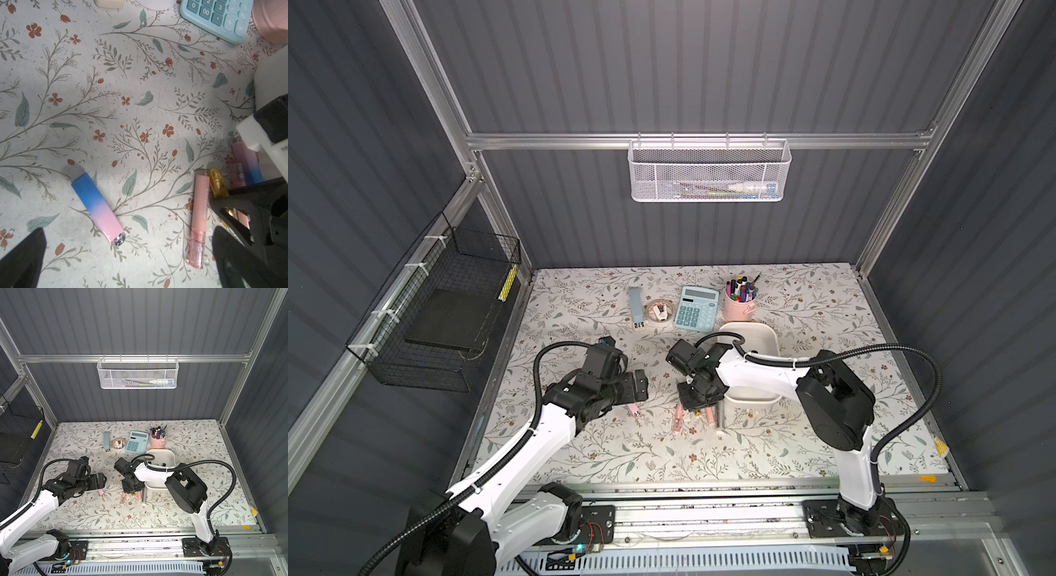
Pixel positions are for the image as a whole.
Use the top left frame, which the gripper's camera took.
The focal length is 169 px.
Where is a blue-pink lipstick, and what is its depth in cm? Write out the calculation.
Position in the image: (96, 207)
Endpoints: (77, 177), (121, 244)
Apparent size = √((121 − 77)² + (244 − 177)²) = 80 px
True size ≈ 8.0 cm
Distance = focal length × true size / apparent size = 169 × 8.0 / 80 = 16.9 cm
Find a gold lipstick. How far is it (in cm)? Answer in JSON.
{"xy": [216, 182], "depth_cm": 21.9}
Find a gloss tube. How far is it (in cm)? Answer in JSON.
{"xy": [199, 221], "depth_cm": 20.8}
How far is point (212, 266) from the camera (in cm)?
22.0
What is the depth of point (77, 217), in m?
0.182
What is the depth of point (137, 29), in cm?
23.0
